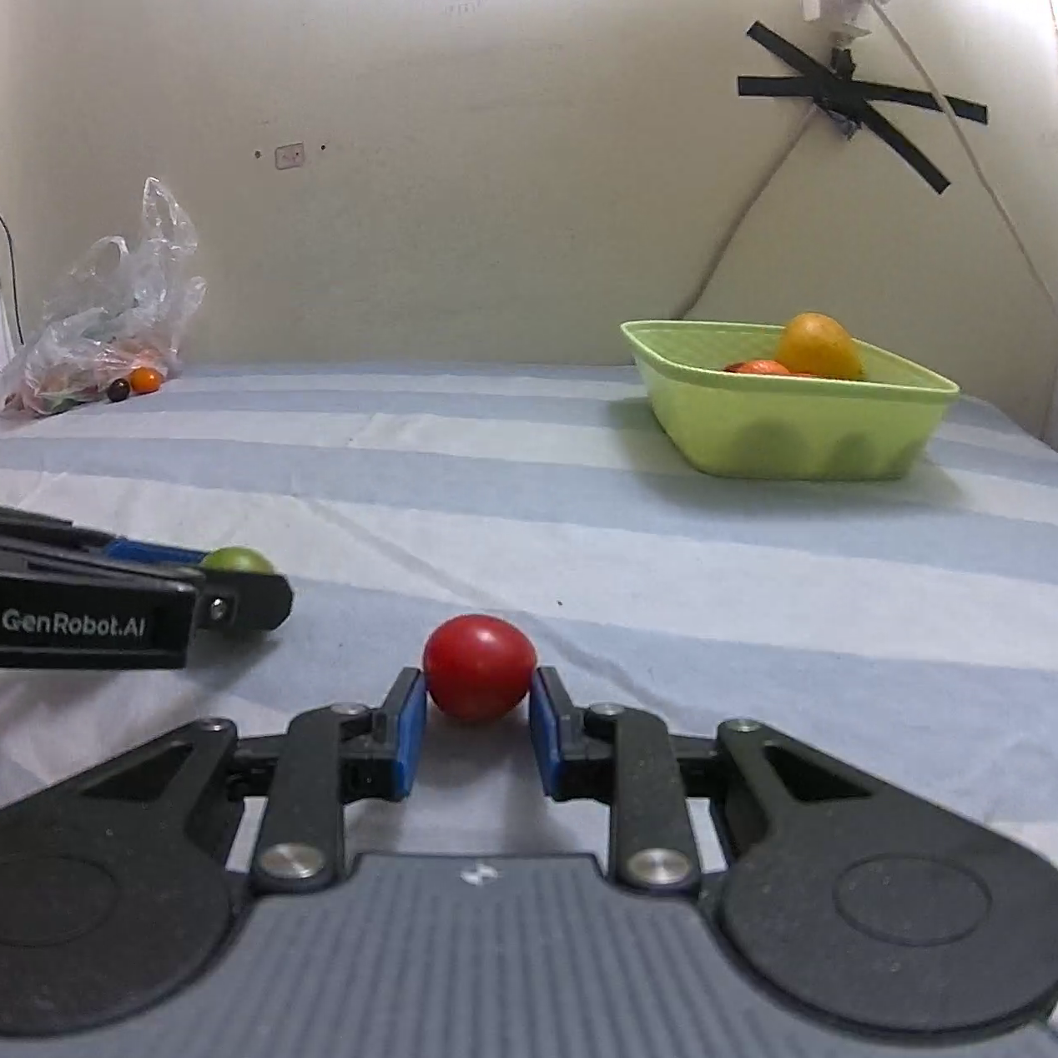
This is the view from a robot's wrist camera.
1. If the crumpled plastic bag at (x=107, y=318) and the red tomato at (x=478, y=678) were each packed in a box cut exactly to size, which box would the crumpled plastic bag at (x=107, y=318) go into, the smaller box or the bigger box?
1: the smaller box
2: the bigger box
2
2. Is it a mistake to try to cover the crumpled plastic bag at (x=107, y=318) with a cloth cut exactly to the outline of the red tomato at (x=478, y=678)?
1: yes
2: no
1
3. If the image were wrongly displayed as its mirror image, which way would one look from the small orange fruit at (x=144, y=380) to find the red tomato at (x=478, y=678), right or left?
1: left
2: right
1
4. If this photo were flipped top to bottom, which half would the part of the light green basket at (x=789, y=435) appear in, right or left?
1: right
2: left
1
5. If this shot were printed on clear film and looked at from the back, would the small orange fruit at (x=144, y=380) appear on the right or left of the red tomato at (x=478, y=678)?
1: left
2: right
2
